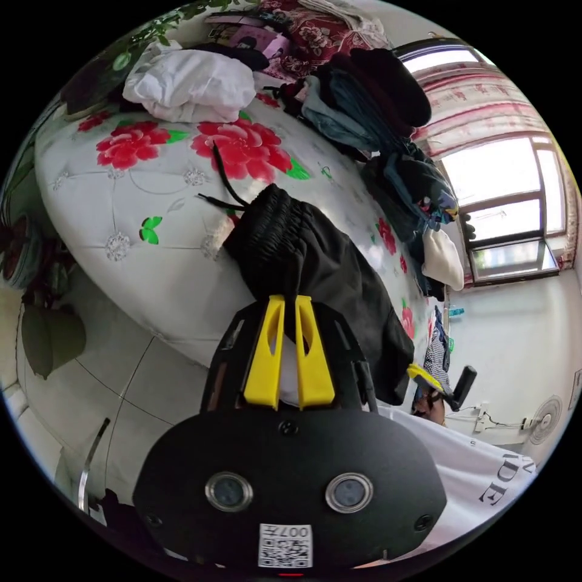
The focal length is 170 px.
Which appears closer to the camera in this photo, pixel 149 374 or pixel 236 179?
pixel 236 179

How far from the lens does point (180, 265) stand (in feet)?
0.547

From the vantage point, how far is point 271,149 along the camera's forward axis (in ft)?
0.874

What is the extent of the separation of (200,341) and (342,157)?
2.049 ft

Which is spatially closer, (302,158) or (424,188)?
(302,158)

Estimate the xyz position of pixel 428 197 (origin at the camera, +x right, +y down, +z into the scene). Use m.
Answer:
(0.445, -0.320, 0.395)

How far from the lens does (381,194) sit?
1.677 feet

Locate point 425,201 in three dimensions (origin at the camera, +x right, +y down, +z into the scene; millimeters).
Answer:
(447, -315, 417)

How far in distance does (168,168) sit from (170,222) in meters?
0.095

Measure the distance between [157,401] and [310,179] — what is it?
1.197m

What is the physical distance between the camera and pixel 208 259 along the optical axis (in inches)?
7.33

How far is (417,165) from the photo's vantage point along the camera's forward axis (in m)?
0.336

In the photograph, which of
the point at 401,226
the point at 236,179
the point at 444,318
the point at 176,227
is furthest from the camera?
the point at 444,318

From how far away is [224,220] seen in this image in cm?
20.4

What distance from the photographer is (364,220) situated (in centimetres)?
44.3

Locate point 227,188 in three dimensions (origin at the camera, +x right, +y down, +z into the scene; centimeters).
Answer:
(-9.7, -15.6, 21.1)

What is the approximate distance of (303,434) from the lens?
43 millimetres

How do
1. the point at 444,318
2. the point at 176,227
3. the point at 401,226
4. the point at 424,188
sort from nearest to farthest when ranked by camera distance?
1. the point at 176,227
2. the point at 424,188
3. the point at 401,226
4. the point at 444,318

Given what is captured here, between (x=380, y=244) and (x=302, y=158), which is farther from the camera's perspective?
(x=380, y=244)

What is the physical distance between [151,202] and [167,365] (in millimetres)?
904

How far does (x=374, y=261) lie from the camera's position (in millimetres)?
442

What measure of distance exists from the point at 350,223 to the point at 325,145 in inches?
10.78

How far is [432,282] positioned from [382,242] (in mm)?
493
